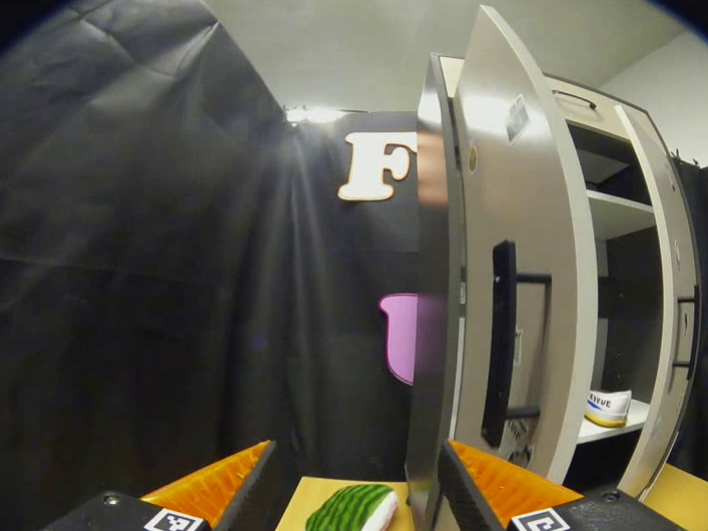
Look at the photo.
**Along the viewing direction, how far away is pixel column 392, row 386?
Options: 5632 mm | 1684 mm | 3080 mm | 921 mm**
921 mm

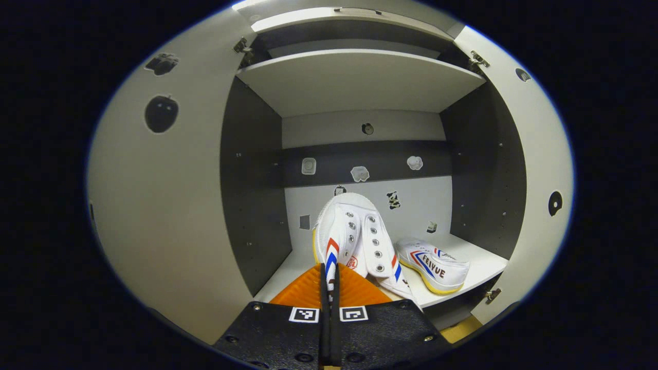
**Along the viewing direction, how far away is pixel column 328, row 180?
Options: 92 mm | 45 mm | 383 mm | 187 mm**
383 mm

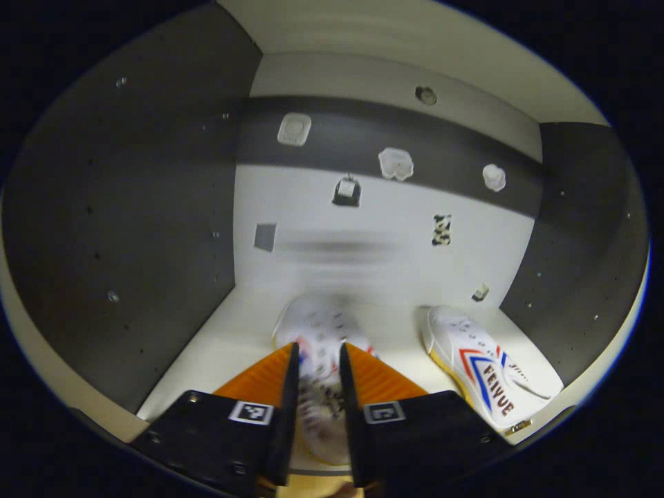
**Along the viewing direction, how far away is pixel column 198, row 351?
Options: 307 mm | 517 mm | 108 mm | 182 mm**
182 mm

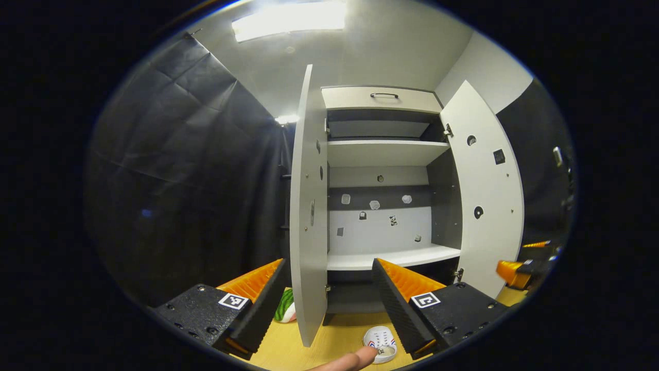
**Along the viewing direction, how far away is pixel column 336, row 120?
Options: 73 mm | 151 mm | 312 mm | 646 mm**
646 mm

